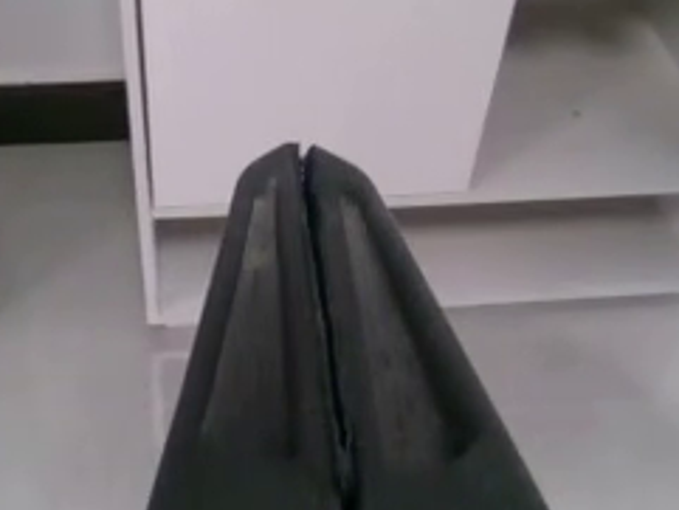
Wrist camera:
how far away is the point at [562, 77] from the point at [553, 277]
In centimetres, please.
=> 16.2 centimeters.
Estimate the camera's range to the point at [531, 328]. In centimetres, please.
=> 76.1 centimeters.
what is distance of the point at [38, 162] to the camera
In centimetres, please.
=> 81.3 centimeters.
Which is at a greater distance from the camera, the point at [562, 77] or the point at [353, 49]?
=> The point at [562, 77].
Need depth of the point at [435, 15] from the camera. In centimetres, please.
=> 55.0 centimeters.
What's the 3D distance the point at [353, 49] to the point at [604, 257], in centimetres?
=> 30.6 centimeters.
